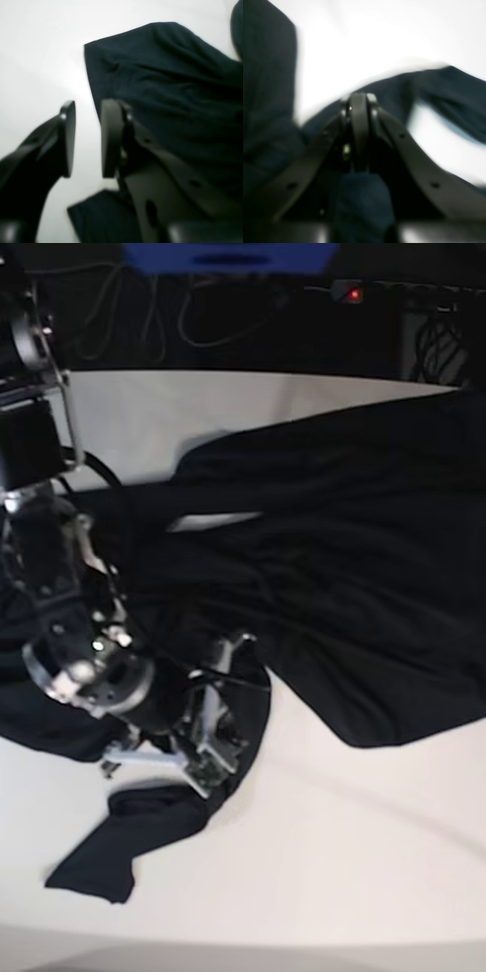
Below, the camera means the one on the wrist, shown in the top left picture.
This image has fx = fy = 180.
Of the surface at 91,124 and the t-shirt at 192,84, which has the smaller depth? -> the surface at 91,124
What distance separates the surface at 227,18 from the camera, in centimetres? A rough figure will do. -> about 34 cm
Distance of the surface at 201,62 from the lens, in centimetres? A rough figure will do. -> about 29 cm
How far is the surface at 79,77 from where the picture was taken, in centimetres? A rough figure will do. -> about 27 cm
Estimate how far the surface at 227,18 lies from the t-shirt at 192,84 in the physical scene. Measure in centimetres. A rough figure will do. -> about 16 cm
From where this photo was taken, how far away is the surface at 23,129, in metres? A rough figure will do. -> about 0.23 m
